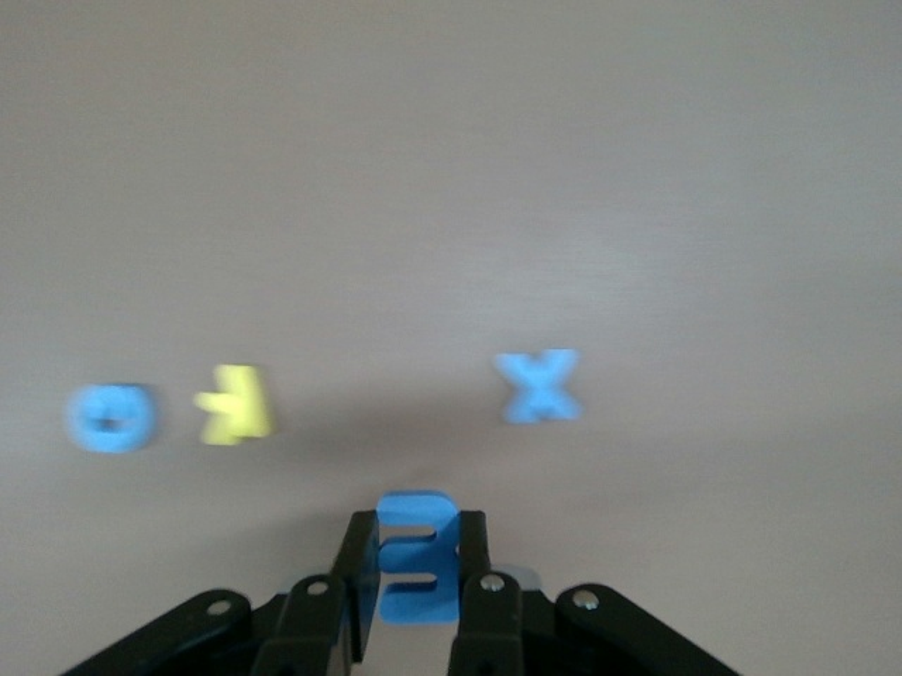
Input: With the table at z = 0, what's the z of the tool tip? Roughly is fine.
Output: I'd estimate 74 mm.
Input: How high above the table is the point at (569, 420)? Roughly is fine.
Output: It's 0 mm up.
